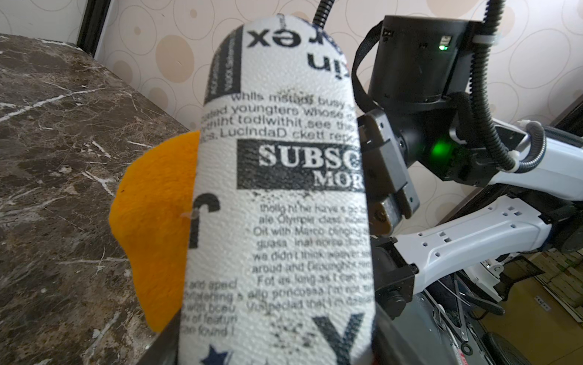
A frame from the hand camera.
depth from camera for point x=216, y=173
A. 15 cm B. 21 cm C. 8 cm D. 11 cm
C.
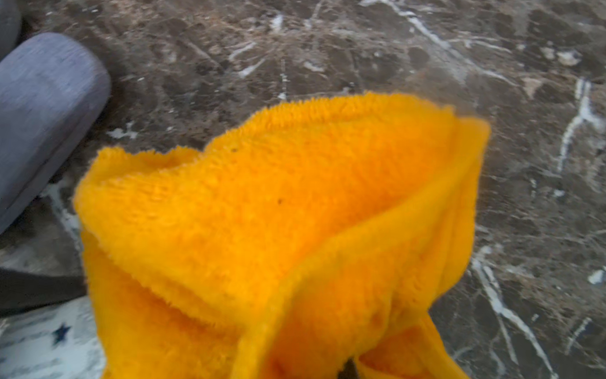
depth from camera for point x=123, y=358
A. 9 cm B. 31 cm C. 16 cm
A.
